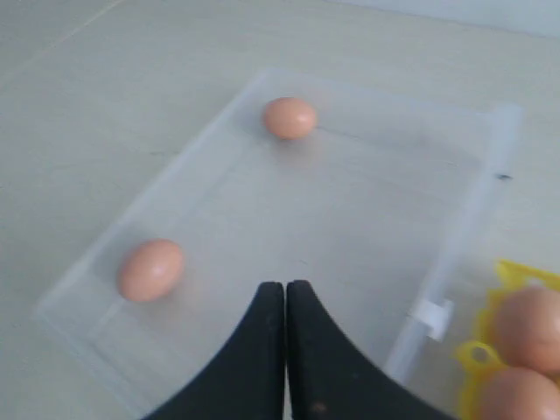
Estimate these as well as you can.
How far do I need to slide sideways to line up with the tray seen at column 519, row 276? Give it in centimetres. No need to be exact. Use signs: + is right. 16
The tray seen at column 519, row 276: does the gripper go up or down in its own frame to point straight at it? down
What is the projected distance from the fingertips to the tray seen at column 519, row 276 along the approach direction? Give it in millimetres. 156
